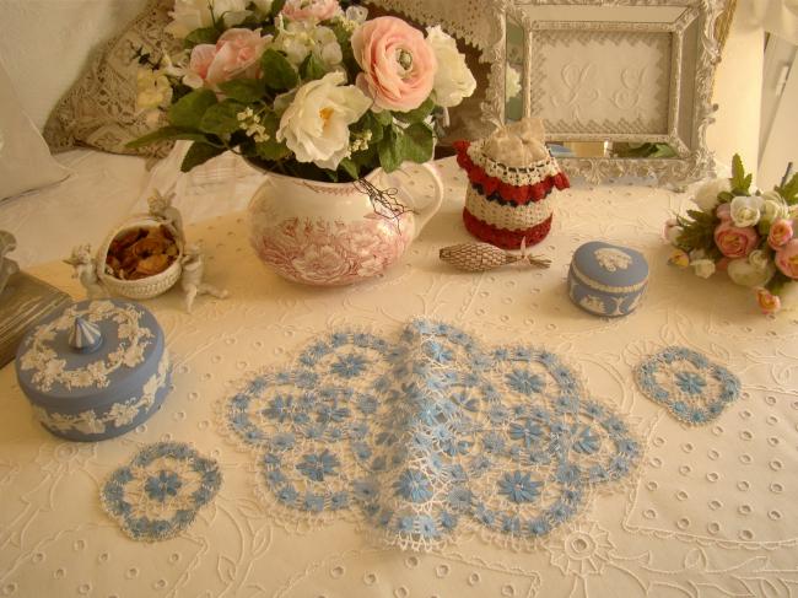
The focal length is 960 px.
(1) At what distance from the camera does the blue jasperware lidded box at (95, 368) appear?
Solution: Somewhere near 26.9 inches.
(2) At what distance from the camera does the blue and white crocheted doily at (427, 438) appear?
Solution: Somewhere near 27.4 inches.
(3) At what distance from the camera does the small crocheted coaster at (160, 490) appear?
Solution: Somewhere near 26.6 inches.
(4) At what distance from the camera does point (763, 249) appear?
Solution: Somewhere near 31.5 inches.
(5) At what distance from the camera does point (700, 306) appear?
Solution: Somewhere near 32.4 inches.
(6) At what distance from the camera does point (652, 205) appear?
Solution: Somewhere near 37.0 inches.
